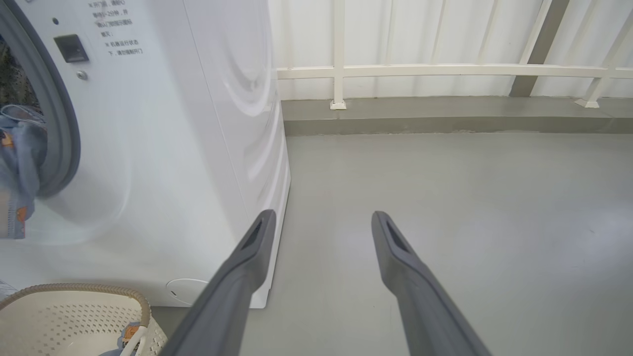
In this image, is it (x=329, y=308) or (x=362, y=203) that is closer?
(x=329, y=308)

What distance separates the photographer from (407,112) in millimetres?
942

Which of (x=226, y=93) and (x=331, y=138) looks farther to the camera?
(x=331, y=138)

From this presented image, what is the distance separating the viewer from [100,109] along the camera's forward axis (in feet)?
0.745

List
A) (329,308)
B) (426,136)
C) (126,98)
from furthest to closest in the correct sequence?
(426,136)
(329,308)
(126,98)

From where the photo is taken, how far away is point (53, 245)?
13.38 inches

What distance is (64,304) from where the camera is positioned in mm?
388

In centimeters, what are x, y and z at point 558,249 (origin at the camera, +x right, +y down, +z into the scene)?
(54.2, 15.5, 51.2)

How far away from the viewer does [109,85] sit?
0.197 metres

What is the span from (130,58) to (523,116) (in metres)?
1.184

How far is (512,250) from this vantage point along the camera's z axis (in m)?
0.522

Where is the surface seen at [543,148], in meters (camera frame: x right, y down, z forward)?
(0.808, -0.115, 0.822)

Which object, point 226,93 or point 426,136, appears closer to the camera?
point 226,93

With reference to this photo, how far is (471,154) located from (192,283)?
88.9 centimetres

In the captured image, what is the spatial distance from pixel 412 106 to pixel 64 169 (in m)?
1.047

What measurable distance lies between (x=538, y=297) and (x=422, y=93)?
2.819 ft

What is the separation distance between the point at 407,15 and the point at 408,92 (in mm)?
305

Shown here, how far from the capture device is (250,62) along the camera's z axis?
36.6 cm

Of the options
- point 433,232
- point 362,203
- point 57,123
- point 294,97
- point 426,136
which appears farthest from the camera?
point 294,97

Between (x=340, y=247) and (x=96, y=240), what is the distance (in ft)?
1.447

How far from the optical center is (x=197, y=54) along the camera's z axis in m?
0.221

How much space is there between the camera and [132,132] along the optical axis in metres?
0.223

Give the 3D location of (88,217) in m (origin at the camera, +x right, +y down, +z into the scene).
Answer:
(-0.315, 0.052, 0.321)
